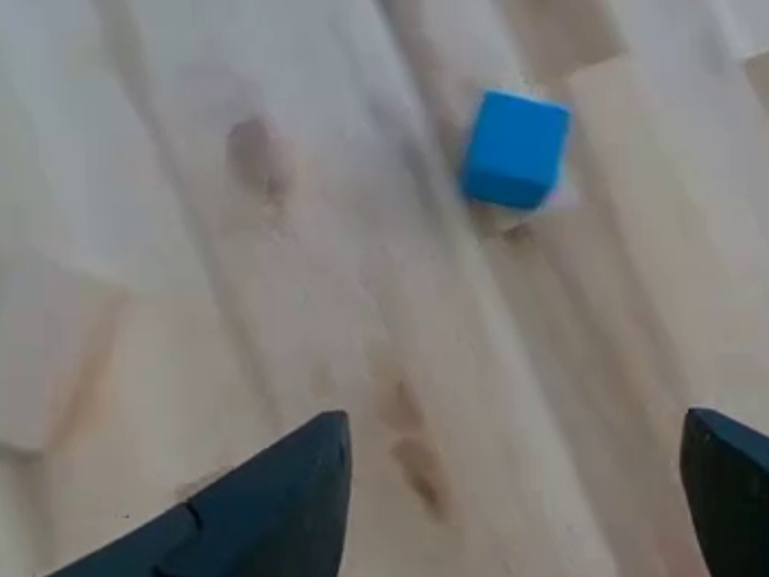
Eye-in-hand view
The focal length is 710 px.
Operator: I'm about to grab the blue cube @ (514, 149). How wide is it (cm)?
Robot: Just about 3.2 centimetres.
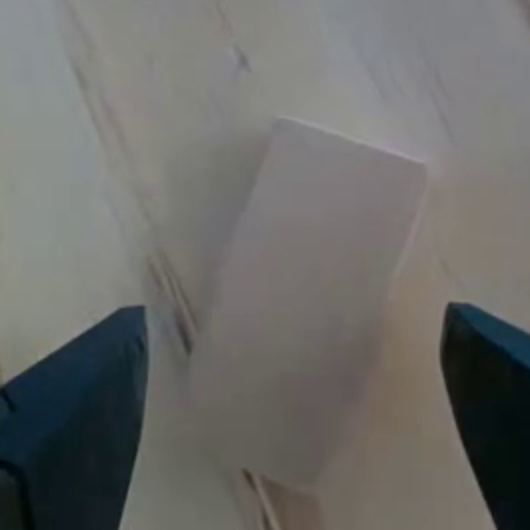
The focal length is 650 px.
Operator: I'm about to grab the tan wood block @ (303, 299). How wide is it (cm)?
Robot: Just about 3.0 centimetres.
